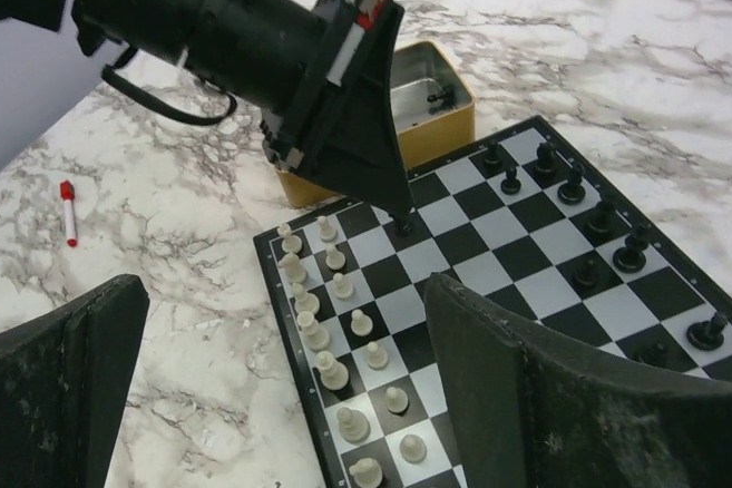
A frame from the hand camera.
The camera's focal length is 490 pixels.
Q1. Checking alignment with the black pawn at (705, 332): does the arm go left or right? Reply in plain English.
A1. The answer is right.

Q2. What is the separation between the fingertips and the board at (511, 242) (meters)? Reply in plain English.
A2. My estimate: 0.276 m.

